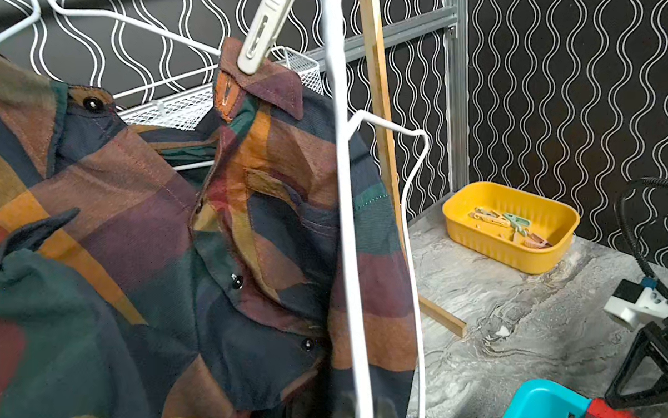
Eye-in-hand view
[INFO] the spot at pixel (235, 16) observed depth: 540 millimeters
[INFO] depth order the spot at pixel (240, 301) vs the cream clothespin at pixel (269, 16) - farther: The spot at pixel (240, 301)
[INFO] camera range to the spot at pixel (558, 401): 372 millimeters
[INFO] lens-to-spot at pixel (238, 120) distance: 266 millimeters
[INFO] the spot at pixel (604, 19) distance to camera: 570 millimeters
